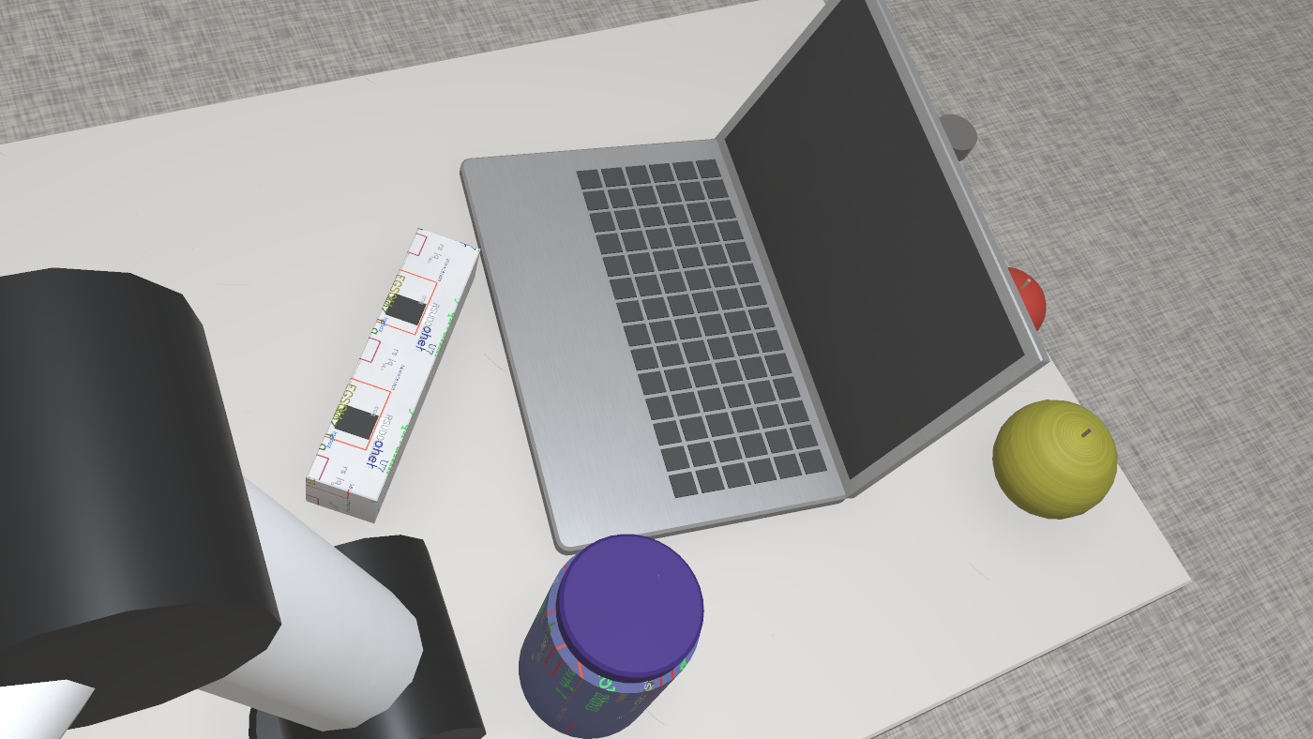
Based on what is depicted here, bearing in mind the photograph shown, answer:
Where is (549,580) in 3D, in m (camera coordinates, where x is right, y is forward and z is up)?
(-0.067, 0.780, -0.131)

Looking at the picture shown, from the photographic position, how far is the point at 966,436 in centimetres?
90.6

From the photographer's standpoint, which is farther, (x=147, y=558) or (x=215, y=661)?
(x=215, y=661)

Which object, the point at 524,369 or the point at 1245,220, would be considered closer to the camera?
the point at 524,369

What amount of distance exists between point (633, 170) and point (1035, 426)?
343 millimetres

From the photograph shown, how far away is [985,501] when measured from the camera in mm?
883

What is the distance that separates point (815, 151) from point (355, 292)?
330 millimetres

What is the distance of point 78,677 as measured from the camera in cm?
31.4

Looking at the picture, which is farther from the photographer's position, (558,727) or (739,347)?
(739,347)

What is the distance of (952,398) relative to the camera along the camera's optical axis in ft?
2.508

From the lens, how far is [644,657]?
0.632m

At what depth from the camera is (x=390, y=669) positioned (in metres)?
0.523

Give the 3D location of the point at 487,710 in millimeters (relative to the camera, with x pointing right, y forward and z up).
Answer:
(-99, 733, -200)

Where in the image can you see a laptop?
(749, 298)

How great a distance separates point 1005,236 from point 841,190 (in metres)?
1.507

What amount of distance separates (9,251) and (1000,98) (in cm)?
200.9

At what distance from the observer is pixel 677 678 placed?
2.523 ft

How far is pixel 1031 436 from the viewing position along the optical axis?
0.839 metres
